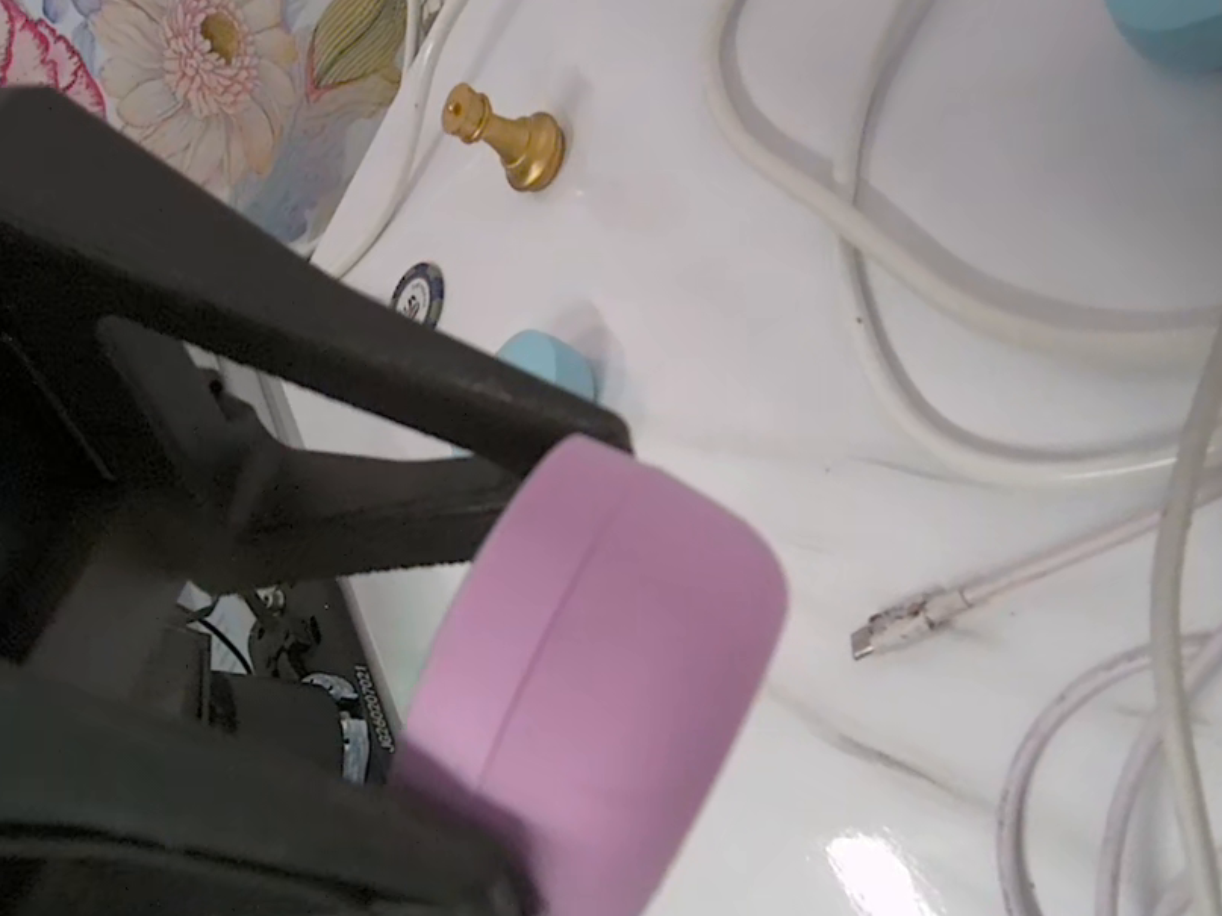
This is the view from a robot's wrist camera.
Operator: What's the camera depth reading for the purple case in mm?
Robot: 85
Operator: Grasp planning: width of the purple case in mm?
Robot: 27
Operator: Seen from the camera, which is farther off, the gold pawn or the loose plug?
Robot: gold pawn
